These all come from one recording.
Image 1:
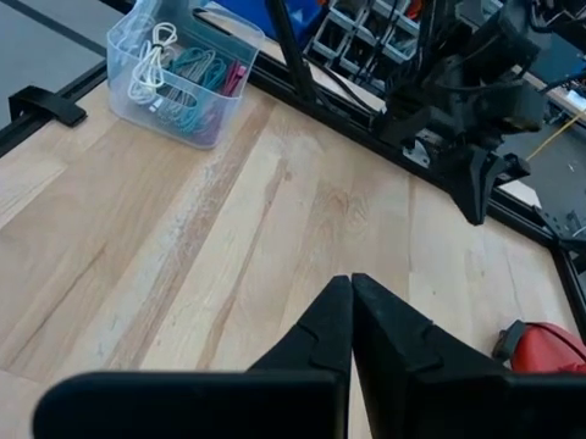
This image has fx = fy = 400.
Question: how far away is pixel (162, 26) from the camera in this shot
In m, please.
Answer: 0.511 m

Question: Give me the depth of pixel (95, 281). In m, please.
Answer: 0.315 m

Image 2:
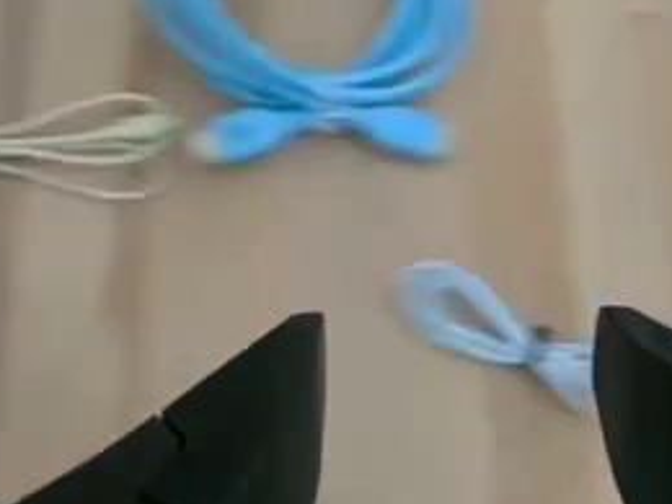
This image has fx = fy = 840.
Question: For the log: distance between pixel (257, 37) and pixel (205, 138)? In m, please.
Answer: 0.061 m

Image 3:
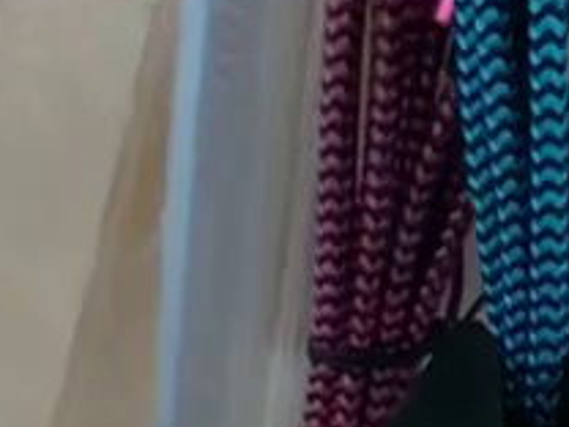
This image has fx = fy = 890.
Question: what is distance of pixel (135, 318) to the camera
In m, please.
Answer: 0.131 m

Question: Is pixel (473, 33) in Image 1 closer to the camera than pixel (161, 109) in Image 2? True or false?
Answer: false

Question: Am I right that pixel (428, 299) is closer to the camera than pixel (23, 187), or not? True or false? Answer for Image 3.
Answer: true

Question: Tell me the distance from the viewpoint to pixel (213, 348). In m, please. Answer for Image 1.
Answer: 0.321 m

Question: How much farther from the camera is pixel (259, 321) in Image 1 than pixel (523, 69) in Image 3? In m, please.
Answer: 0.266 m

